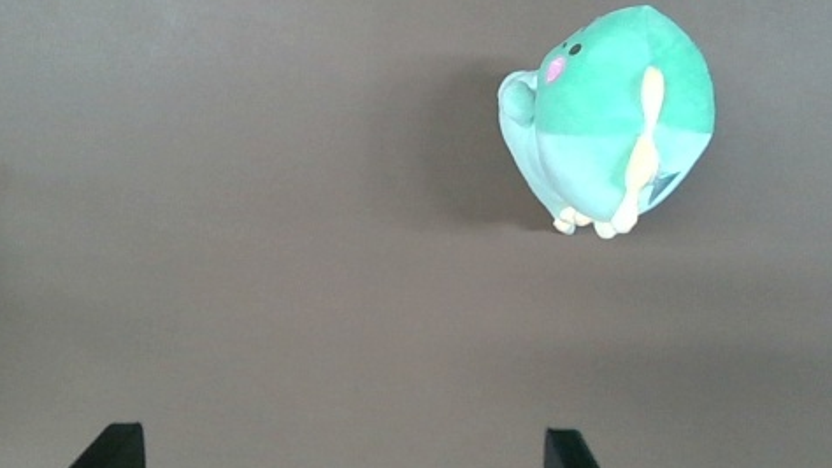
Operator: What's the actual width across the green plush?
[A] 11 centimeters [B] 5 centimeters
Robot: [A]
